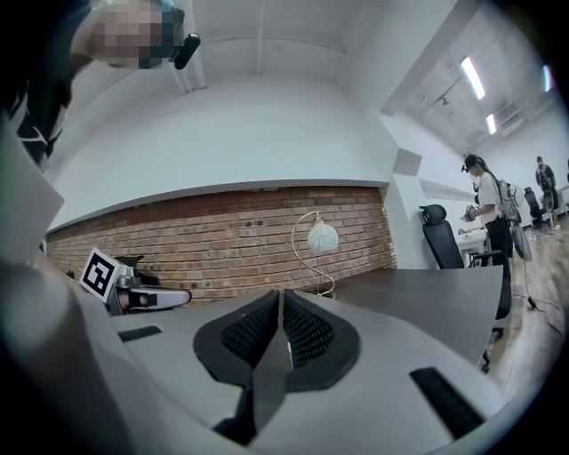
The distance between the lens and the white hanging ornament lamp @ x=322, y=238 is twenty-one inches.
